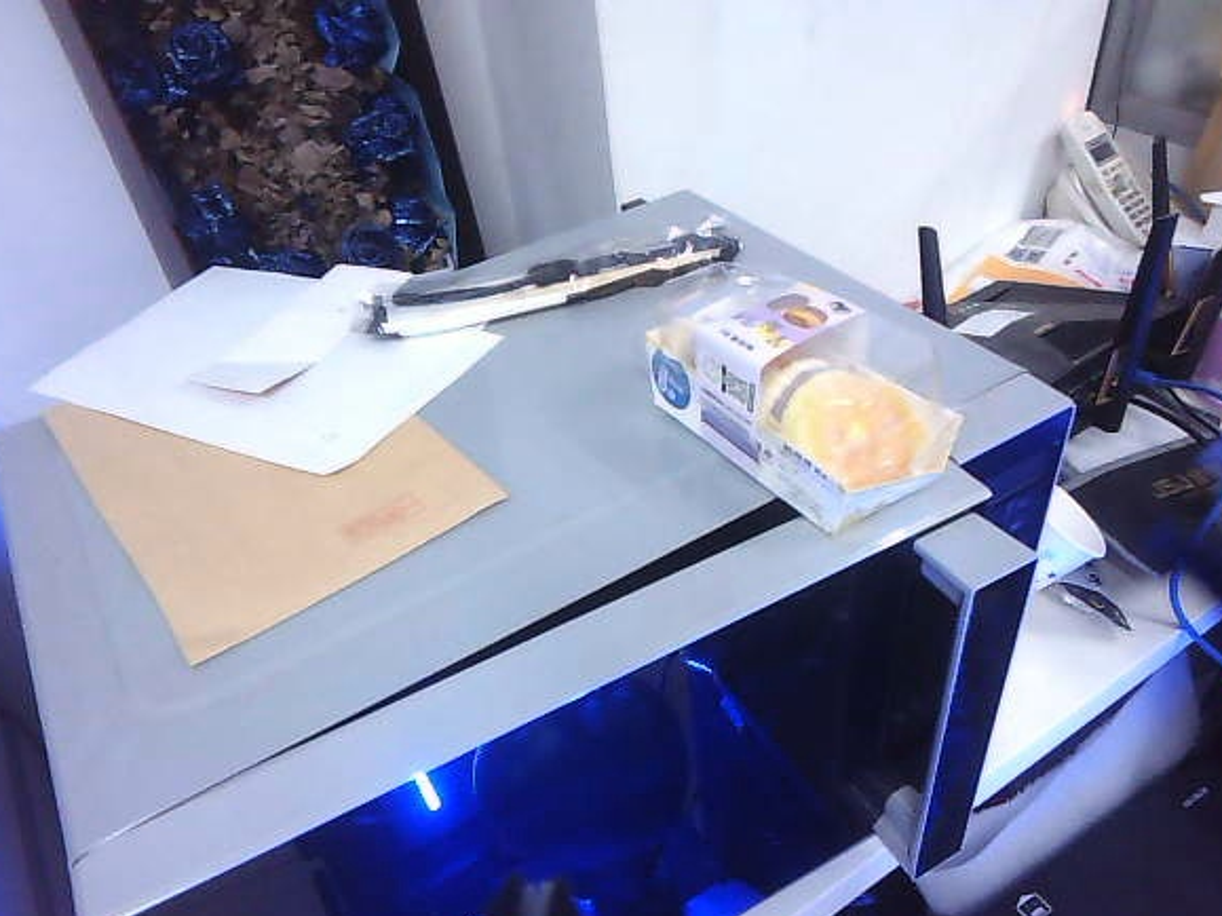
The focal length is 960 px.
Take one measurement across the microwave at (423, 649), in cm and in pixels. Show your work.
Physical size ~ 45.9 cm
Edges: (42, 719), (1037, 537)
Size in pixels = sqrt((1037 - 42)**2 + (719 - 537)**2) = 1012 px
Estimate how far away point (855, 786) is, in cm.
52.9
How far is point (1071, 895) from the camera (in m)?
0.79
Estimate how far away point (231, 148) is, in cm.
65.3
